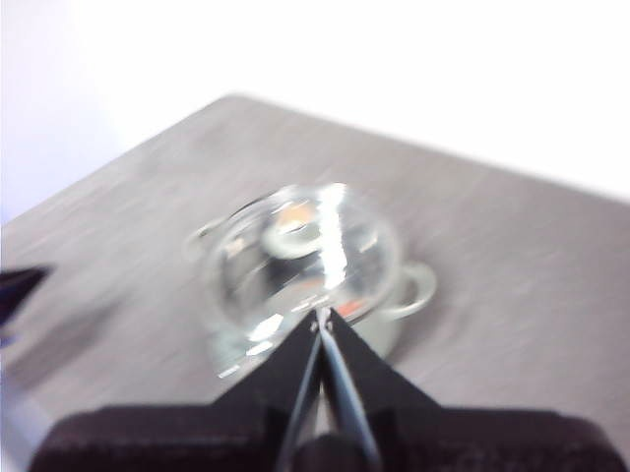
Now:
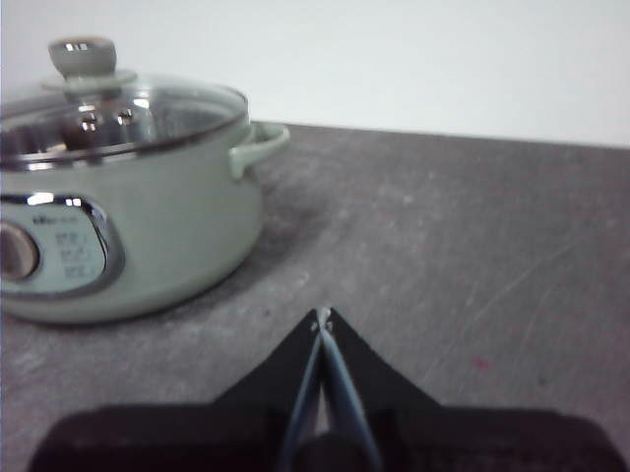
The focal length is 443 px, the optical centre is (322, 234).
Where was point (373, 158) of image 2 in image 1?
[502, 219]
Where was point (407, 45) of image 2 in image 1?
[560, 103]
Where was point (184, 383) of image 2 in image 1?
hidden
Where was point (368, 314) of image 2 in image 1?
hidden
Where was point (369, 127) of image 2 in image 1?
[506, 163]
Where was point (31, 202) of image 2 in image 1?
hidden
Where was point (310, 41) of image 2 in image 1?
[462, 81]
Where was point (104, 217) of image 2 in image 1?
hidden
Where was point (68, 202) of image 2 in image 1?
hidden
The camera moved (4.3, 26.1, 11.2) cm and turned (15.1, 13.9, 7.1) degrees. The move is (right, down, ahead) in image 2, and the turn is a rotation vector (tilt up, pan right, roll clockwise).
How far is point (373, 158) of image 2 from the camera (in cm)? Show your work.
Match in image 1: (502, 219)
Lens distortion: small
Without the rotation = (502, 219) rotated by (-15.1, -13.9, -7.1) degrees = (392, 320)
Parallax in y = 320 − 158 = 162 px
Pixels from centre = 320 − 234 = 86 px
Depth = (focal length × move down − pixels from centre × move ahead) / parallax = (443 × 26.1 − 86 × 11.2) / 162 = (11562.3 − 963.2) / 162 = 10599.1 / 162 = 65.4 cm
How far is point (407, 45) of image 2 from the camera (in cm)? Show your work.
Match in image 1: (560, 103)
Lens distortion: small
Without the rotation = (560, 103) rotated by (-15.1, -13.9, -7.1) degrees = (419, 211)
Parallax in y = 211 − 45 = 166 px
Pixels from centre = 211 − 234 = -23 px
Depth = (focal length × move down − pixels from centre × move ahead) / parallax = (443 × 26.1 − (-23) × 11.2) / 166 = (11562.3 − (-257.6)) / 166 = 11819.9 / 166 = 71.2 cm
